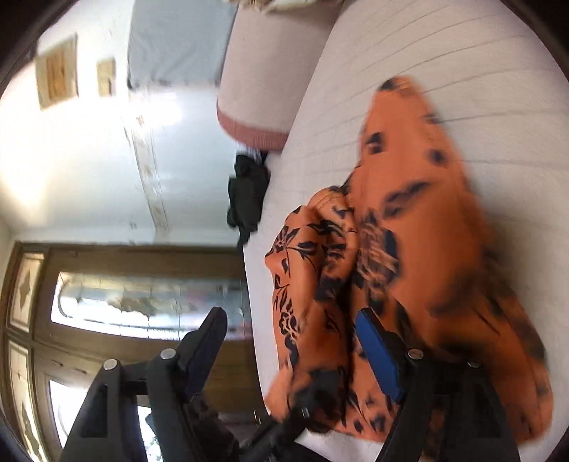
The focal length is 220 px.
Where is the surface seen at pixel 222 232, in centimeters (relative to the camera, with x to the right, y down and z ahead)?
(-43.8, -11.5, 140.0)

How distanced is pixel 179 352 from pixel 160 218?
1379 mm

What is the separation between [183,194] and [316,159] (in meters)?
0.99

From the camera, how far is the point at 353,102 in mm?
227

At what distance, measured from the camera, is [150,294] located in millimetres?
1084

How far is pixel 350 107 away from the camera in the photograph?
23.6 centimetres

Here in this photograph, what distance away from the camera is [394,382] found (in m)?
0.06

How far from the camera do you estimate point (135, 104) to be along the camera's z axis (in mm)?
563

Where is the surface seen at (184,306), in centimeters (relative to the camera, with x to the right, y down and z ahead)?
(-59.2, 32.8, 111.9)

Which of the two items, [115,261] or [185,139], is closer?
[185,139]

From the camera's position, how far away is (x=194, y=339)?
3.07 inches

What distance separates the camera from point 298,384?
16.1 cm

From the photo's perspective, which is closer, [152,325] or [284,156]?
[284,156]

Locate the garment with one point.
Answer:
(445, 249)

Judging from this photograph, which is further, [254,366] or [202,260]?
[202,260]

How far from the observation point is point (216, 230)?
4.573 ft

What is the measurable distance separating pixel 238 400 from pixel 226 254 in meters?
0.89

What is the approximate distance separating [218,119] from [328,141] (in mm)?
461

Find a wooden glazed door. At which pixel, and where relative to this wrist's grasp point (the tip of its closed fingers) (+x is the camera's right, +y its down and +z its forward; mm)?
(117,302), offset (-1032, 286, 862)
